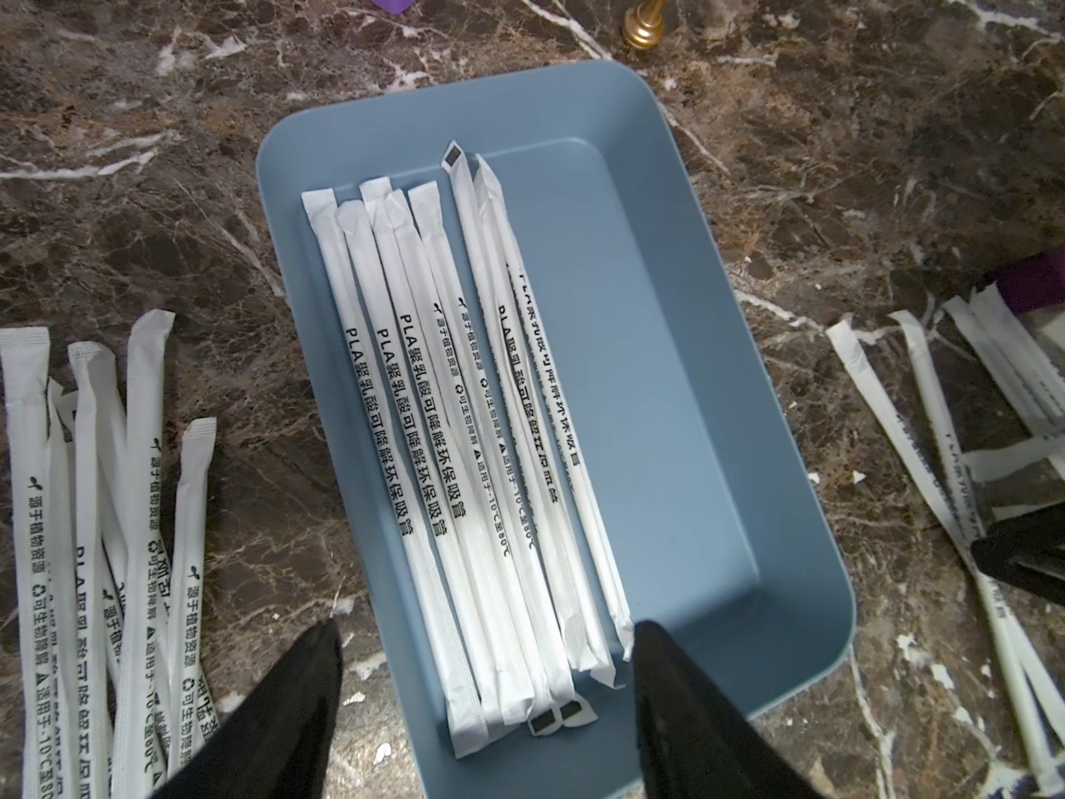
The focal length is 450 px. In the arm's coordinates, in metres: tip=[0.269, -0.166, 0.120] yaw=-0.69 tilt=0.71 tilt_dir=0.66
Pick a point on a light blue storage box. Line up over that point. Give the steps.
Light blue storage box: at (711, 312)
Going straight down, the gripper lands at: (433, 566)
Error right in the image: about 0.130 m
Error up in the image: about 0.107 m
Image right, in the arm's axes = (cos(yaw), sin(yaw)) = (cos(-0.69), sin(-0.69)) = (0.771, -0.637)
Image up, in the arm's axes = (-sin(yaw), cos(yaw)) = (0.637, 0.771)
Move = error right * image right + error up * image up = 0.130 * (0.771, -0.637) + 0.107 * (0.637, 0.771) = (0.168, 0.000) m
Target = tip + move = (0.269, -0.166) + (0.168, 0.000) = (0.437, -0.166) m
Length of the move = sqrt(0.168^2 + 0.000^2) = 0.168 m
Lined up before the move (within 0.02 m)? 0.168 >= 0.02, so no
